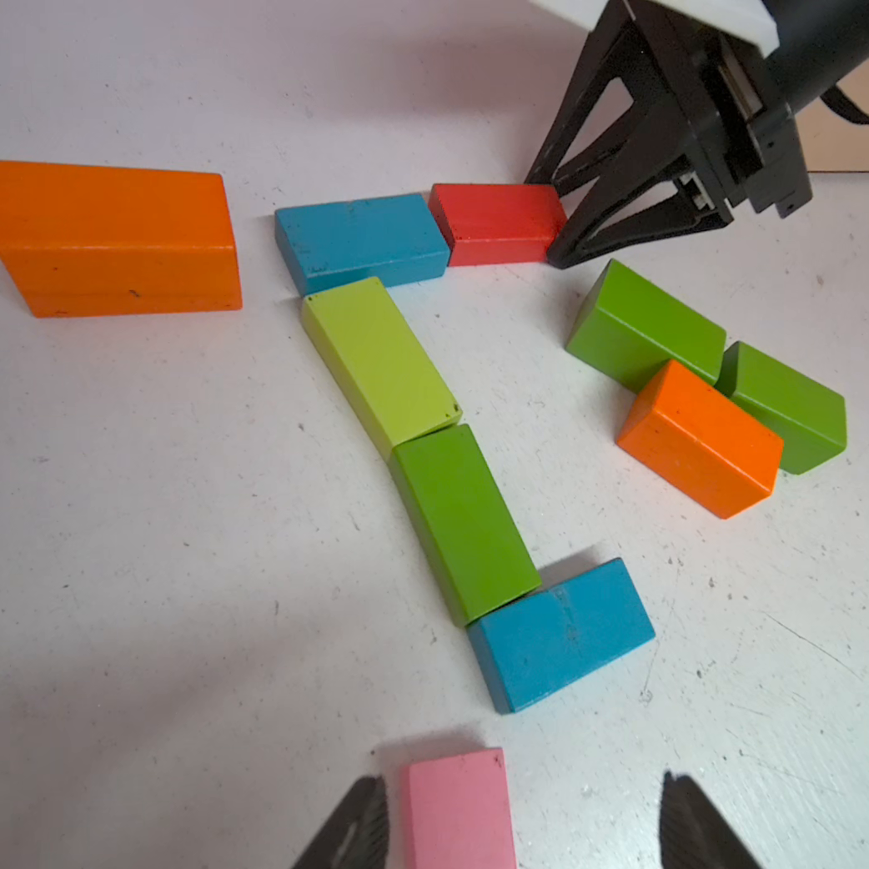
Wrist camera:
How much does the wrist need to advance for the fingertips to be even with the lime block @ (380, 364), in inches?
About 5.2 inches.
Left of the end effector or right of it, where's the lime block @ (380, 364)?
Left.
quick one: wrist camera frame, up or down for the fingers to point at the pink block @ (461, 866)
Down.
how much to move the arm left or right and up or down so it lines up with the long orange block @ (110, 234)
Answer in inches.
Left by 4.7 inches, then up by 3.0 inches.
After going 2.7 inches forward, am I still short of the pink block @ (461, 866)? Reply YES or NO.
NO.
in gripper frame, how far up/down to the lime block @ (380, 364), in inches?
Up by 1.4 inches.
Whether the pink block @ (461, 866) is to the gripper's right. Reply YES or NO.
NO.
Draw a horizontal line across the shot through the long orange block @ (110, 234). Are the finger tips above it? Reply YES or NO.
NO.
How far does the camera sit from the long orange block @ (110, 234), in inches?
About 6.4 inches.
